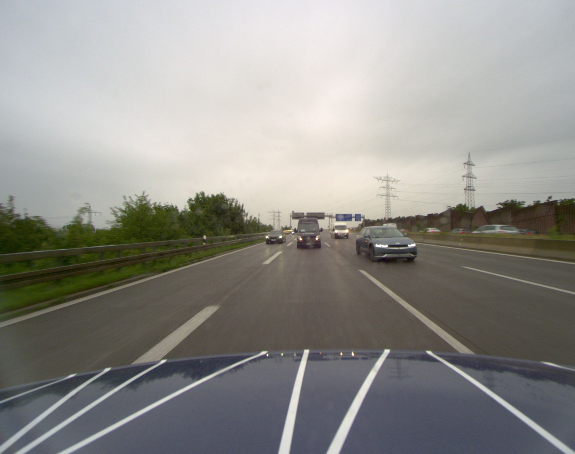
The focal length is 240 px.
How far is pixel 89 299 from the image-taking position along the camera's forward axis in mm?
6650

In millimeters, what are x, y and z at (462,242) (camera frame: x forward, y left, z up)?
(15332, -12006, -1067)

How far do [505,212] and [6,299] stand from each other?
2019 inches

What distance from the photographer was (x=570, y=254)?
858 cm

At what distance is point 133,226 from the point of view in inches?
761

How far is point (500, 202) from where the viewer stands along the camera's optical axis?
4300 cm

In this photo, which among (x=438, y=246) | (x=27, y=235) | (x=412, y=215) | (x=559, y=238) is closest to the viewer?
(x=559, y=238)

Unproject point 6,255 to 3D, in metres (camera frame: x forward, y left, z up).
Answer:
(13.92, 14.76, -1.55)

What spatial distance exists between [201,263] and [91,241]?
22.1 ft

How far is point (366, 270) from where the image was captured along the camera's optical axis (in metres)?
8.85

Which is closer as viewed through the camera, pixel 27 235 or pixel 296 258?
pixel 296 258

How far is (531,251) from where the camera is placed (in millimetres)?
10260

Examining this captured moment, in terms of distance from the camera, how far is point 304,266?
1047 centimetres

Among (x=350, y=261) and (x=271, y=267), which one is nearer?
(x=271, y=267)

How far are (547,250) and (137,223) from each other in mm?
24412

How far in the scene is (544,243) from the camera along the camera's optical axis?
31.7 ft

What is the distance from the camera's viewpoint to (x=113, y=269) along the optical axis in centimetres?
811

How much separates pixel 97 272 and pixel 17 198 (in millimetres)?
12931

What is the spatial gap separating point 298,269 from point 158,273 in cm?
559

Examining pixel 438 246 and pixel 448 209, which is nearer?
pixel 438 246

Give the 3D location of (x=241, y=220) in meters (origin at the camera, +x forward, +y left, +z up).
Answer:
(38.09, 7.02, 1.04)

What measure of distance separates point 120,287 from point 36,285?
1.94 meters

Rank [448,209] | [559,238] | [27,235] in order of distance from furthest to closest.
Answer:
[448,209] → [27,235] → [559,238]
